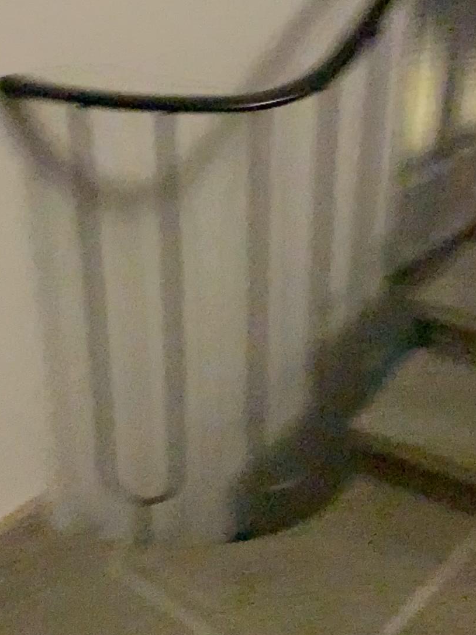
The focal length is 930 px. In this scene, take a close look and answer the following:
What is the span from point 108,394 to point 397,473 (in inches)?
25.7

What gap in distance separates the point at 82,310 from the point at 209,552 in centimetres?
54

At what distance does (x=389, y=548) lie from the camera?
6.18ft

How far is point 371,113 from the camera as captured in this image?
2517 mm

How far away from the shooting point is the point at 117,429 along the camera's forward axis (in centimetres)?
207

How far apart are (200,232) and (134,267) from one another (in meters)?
0.20

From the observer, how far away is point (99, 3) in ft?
5.36

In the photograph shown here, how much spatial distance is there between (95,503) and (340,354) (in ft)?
3.26

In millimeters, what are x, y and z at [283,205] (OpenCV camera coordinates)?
(113, -276, 2297)

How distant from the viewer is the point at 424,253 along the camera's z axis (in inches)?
100

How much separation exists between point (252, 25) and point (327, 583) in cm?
116

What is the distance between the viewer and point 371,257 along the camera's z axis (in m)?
2.84

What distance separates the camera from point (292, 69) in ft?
7.02

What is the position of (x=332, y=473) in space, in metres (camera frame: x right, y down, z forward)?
(0.30, 0.50, 2.99)

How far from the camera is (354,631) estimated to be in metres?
1.69

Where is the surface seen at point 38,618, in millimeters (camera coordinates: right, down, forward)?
(-364, 547, 1710)

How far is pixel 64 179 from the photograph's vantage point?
1.71 m
